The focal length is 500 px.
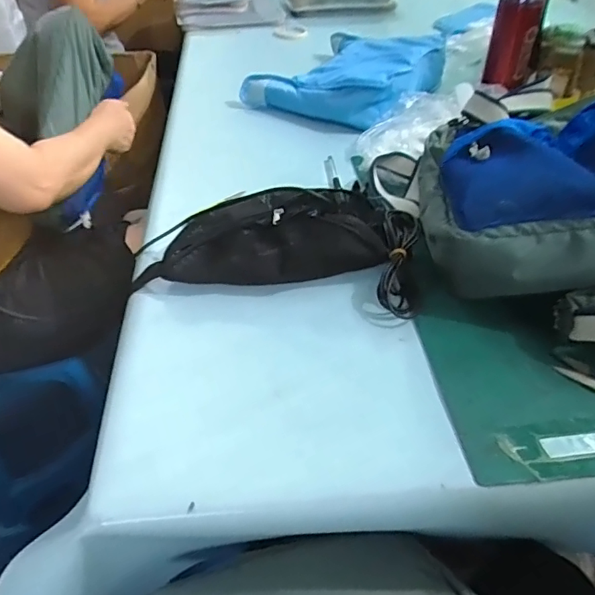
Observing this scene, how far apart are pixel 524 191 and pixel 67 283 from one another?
653mm

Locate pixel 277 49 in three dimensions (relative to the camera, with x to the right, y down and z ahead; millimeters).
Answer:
(-50, -640, 1276)

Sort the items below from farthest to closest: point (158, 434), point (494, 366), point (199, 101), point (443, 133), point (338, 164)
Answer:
point (199, 101)
point (338, 164)
point (443, 133)
point (494, 366)
point (158, 434)

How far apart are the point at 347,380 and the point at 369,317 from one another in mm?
97

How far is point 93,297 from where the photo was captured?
77.6 cm

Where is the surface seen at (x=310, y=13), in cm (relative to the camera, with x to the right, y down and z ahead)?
(3.8, -82.8, 144.2)

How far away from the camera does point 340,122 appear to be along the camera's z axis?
0.92 m

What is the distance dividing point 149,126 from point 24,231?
0.54 meters

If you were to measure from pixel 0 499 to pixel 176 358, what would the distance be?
2.647 feet

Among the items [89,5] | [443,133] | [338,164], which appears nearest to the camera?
[443,133]

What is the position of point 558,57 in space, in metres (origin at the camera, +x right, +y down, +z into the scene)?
(0.454, -0.417, 0.871)

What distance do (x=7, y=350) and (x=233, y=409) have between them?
1.637 feet

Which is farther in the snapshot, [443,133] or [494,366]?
[443,133]

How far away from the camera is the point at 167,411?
483mm

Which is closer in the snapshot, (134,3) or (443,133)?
(443,133)

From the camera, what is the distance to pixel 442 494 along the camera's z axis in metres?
0.44

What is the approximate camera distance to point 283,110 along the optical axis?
0.98m

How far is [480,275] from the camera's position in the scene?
0.56 metres

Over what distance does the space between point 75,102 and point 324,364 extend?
61.1 centimetres

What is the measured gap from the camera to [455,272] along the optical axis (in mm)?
568

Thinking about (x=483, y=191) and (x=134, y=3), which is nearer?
(x=483, y=191)

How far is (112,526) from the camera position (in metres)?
0.41

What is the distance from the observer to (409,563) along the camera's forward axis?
20.73 inches
